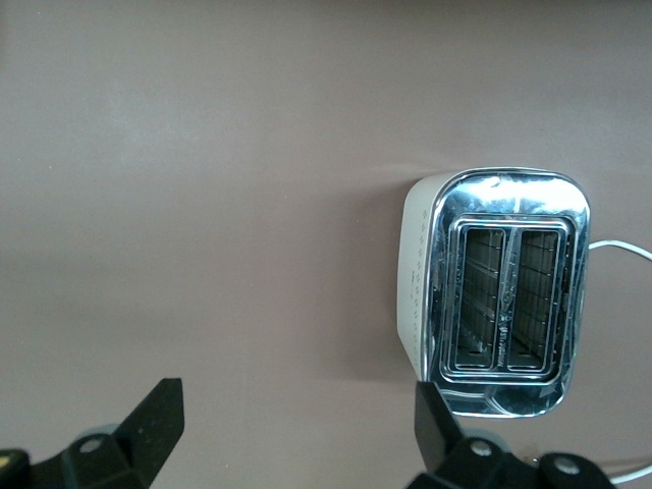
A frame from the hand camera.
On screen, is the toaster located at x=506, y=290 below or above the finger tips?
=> The toaster located at x=506, y=290 appears above the finger tips in the photo.
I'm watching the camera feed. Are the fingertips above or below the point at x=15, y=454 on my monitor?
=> The fingertips appear above the point at x=15, y=454 in the image.
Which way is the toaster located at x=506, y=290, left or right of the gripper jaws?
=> Horizontally, the toaster located at x=506, y=290 is offset from the gripper to the right.
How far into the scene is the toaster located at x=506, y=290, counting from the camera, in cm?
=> The distance from the camera to the toaster located at x=506, y=290 is 38.4 cm.
